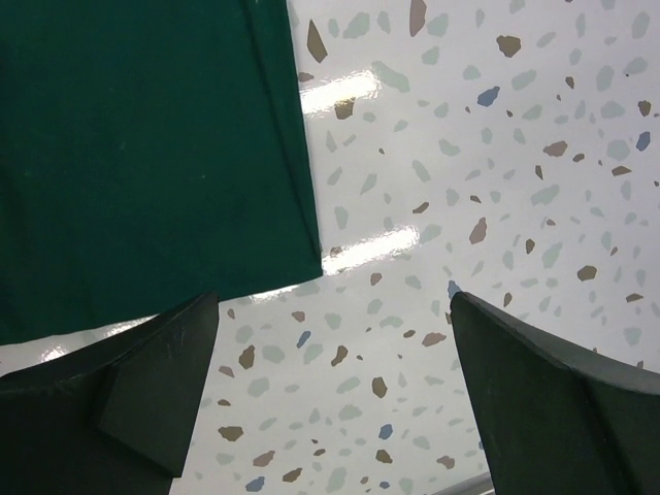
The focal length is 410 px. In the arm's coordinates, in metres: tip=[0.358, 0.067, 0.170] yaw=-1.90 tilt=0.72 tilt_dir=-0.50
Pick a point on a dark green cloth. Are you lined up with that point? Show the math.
Dark green cloth: pixel (157, 180)
Where the gripper would land, going straight down: (305, 241)
Error right in the picture ≈ -0.102 m
Error up in the picture ≈ 0.044 m
Picture right, in the arm's axes = (cos(yaw), sin(yaw)) = (cos(-1.90), sin(-1.90)) = (-0.323, -0.946)
Picture up, in the arm's axes = (-sin(yaw), cos(yaw)) = (0.946, -0.323)
Move = error right · picture right + error up · picture up = -0.102 · (-0.323, -0.946) + 0.044 · (0.946, -0.323) = (0.075, 0.082) m
New position = tip + move = (0.358, 0.067) + (0.075, 0.082) = (0.433, 0.149) m
Distance to move = √(0.075² + 0.082²) = 0.111 m
Lined up (within 0.02 m)? 0.111 ≥ 0.02, so no
